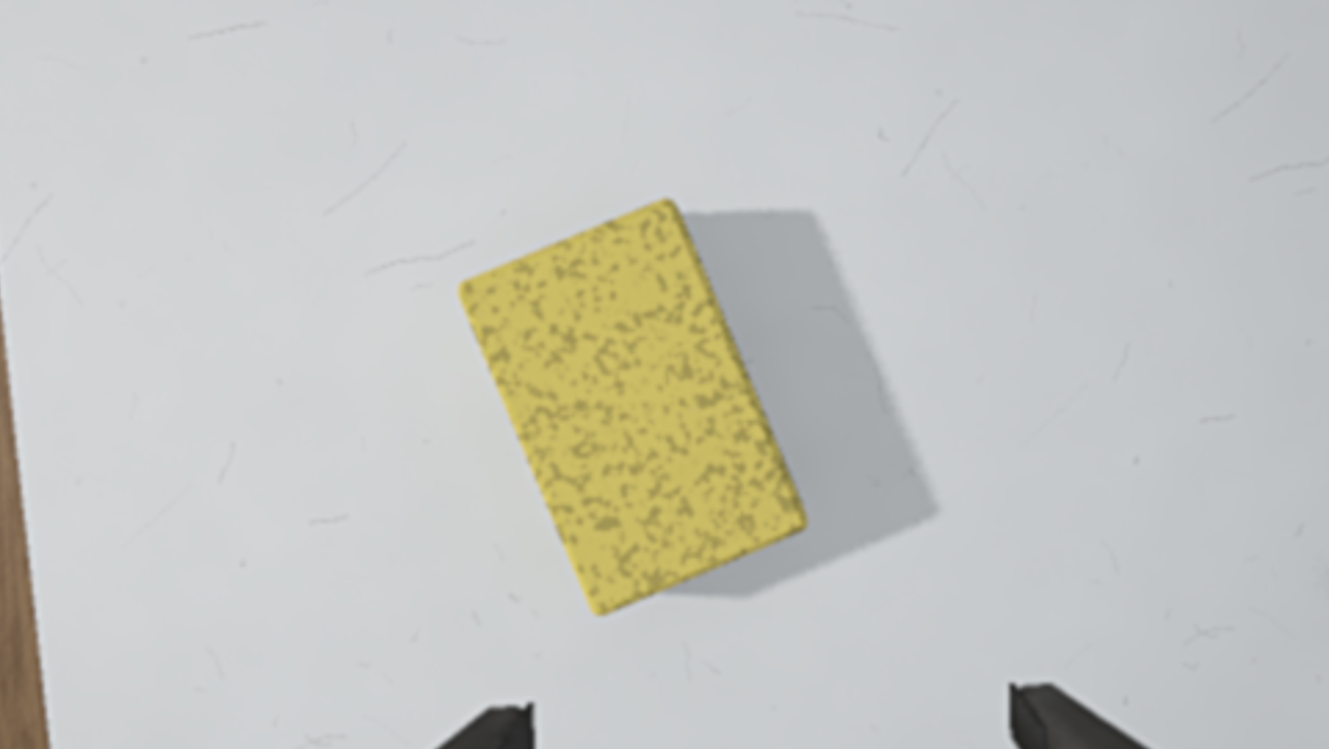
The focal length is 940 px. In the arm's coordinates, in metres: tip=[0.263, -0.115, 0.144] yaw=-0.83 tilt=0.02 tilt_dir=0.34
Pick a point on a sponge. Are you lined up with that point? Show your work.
Sponge: at (634, 407)
Where the gripper would land: (763, 546)
Gap right in the picture: about -0.031 m
Gap up in the picture: about 0.042 m
Picture right, in the arm's axes = (cos(yaw), sin(yaw)) = (cos(-0.83), sin(-0.83)) = (0.675, -0.738)
Picture up, in the arm's axes = (-sin(yaw), cos(yaw)) = (0.738, 0.675)
Move = gap right * picture right + gap up * picture up = -0.031 * (0.675, -0.738) + 0.042 * (0.738, 0.675) = (0.010, 0.051) m
New position = tip + move = (0.263, -0.115) + (0.010, 0.051) = (0.273, -0.064) m
Length of the move = sqrt(0.010^2 + 0.051^2) = 0.052 m
Lined up (within 0.02 m)? 0.052 >= 0.02, so no
